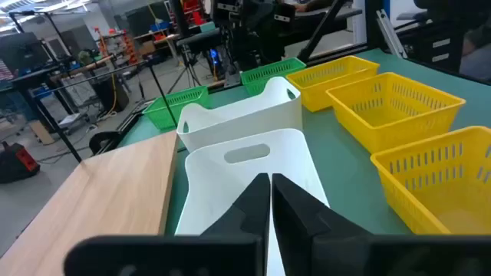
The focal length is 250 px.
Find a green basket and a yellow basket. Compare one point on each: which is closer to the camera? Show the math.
Green basket: pixel (255, 77), depth ~ 73.1 cm
Yellow basket: pixel (317, 77), depth ~ 60.8 cm
Depths: 60.8 < 73.1
Closer to the camera: yellow basket
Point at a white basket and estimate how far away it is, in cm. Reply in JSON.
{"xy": [268, 112], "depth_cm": 36.6}
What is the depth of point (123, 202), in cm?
33.1
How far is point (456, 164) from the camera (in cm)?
26.9
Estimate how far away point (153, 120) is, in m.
0.66
